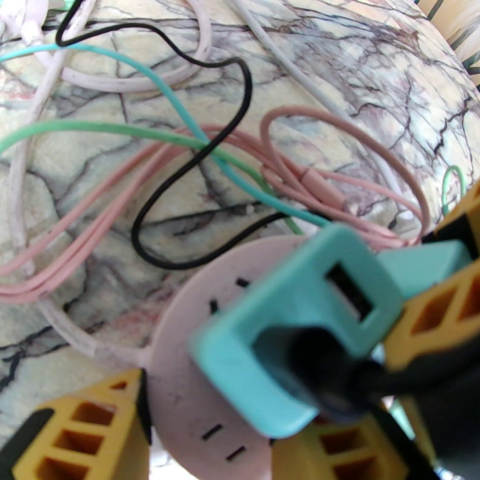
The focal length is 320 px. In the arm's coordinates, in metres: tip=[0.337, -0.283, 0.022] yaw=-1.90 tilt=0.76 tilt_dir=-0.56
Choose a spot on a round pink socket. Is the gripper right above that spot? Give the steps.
Round pink socket: pixel (199, 429)
Spot straight below the gripper: (195, 375)
Error right in the picture ≈ 0.001 m
Error up in the picture ≈ -0.018 m
Picture right, in the arm's axes = (cos(yaw), sin(yaw)) = (cos(-1.90), sin(-1.90)) = (-0.323, -0.946)
Picture up, in the arm's axes = (-sin(yaw), cos(yaw)) = (0.946, -0.323)
Move = error right × picture right + error up × picture up = 0.001 × (-0.323, -0.946) + (-0.018) × (0.946, -0.323) = (-0.017, 0.005) m
Target = tip + move = (0.337, -0.283) + (-0.017, 0.005) = (0.320, -0.278) m
Distance to move = √((-0.017)² + 0.005²) = 0.018 m
Lined up (within 0.02 m)? 0.018 < 0.02, so yes
